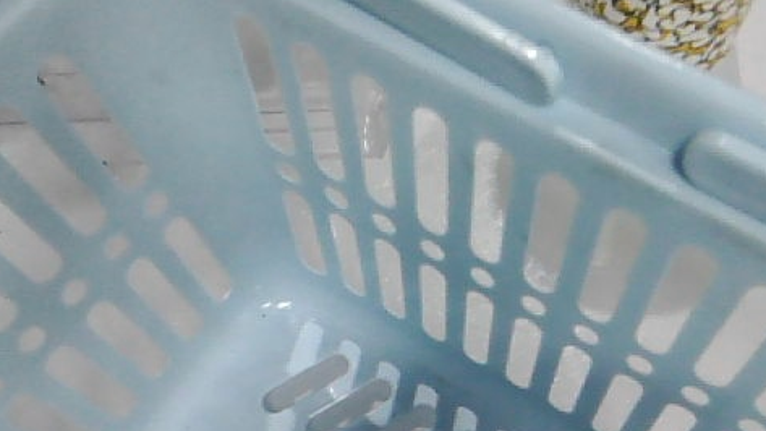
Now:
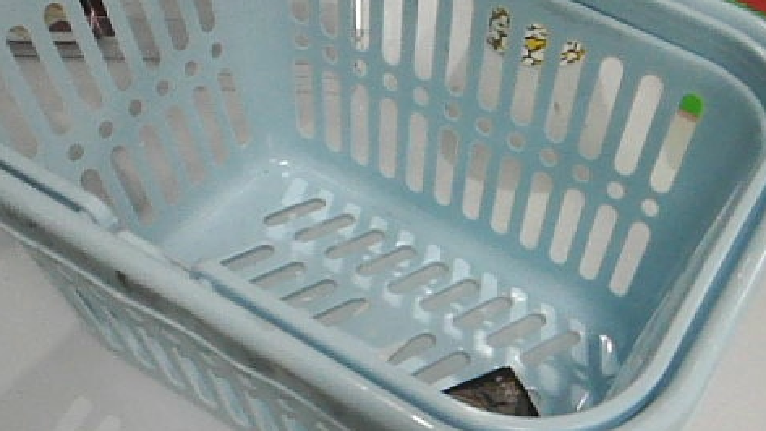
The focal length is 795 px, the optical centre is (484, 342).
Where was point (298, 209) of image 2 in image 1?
[312, 378]
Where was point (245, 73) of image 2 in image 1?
[210, 219]
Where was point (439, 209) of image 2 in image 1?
[513, 388]
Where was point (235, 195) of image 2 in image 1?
[220, 361]
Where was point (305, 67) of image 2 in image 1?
[301, 199]
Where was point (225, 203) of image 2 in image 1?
[207, 377]
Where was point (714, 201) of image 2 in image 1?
out of view
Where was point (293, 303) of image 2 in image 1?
out of view
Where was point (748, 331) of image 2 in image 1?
out of view
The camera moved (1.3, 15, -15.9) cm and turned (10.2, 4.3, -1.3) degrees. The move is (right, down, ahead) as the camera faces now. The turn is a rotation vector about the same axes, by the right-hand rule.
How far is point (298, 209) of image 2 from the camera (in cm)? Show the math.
Match in image 1: (312, 378)
Lens distortion: small
With the camera's turn undone = (312, 378) rotated by (-10.2, -4.3, 1.3) degrees = (241, 520)
Shift in y = 520 - 209 = 311 px
Pixels from centre = 520 - 342 = 178 px
Depth = (focal length * move down - pixels from centre * move ahead) / shift = (795 * 15 - 178 * (-15.9)) / 311 = (11925 - (-2830.2)) / 311 = 14755.2 / 311 = 47.4 cm
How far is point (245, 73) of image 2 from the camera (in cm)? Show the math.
Match in image 1: (210, 219)
Lens distortion: small
With the camera's turn undone = (210, 219) rotated by (-10.2, -4.3, 1.3) degrees = (146, 353)
Shift in y = 353 - 73 = 280 px
Pixels from centre = 353 - 342 = 11 px
Depth = (focal length * move down - pixels from centre * move ahead) / shift = (795 * 15 - 11 * (-15.9)) / 280 = (11925 - (-174.9)) / 280 = 12099.9 / 280 = 43.2 cm
